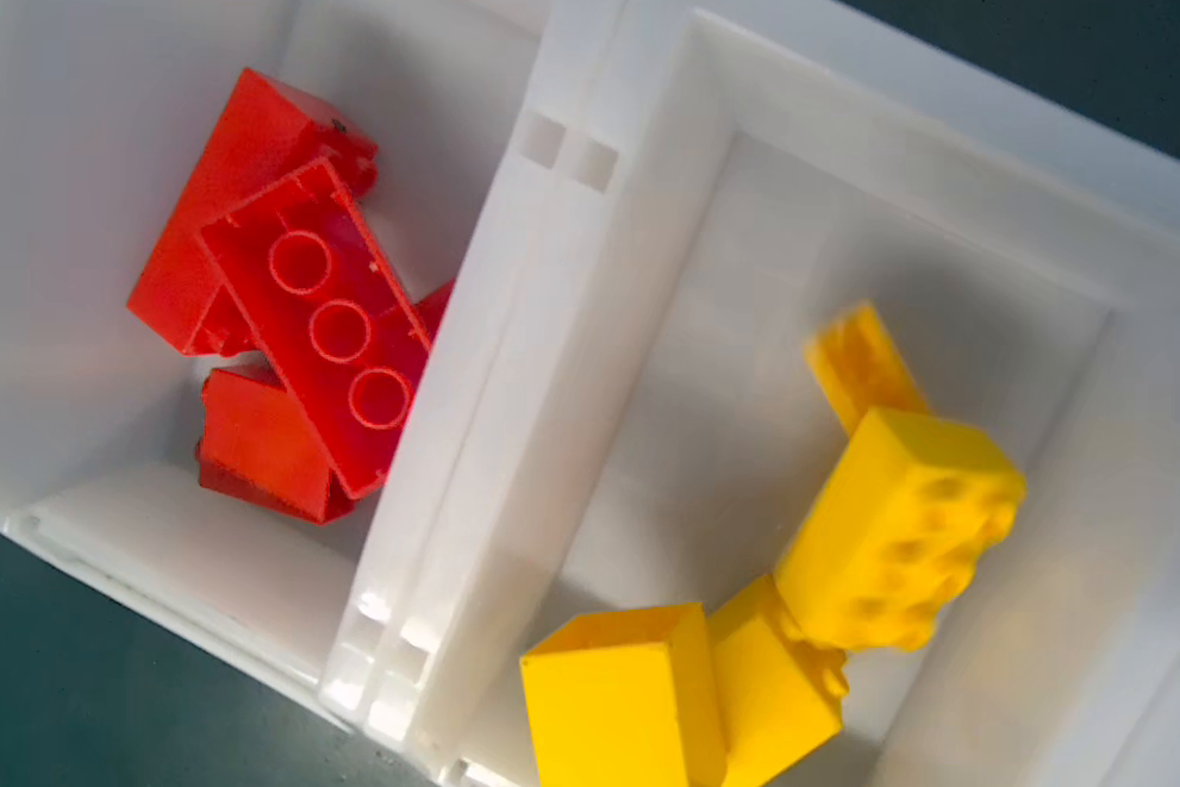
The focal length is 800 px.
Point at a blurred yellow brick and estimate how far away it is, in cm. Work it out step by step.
Position in the image: (897, 530)
Endpoints: (836, 649), (964, 425)
Apparent size = √((964 - 836)² + (649 - 425)²) = 258 px
Real size ≈ 5.1 cm
Depth = focal length × real size / apparent size = 800 × 5.1 / 258 = 15.8 cm
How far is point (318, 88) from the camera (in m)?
0.213
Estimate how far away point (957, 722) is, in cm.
17.4
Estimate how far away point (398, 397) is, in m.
0.184
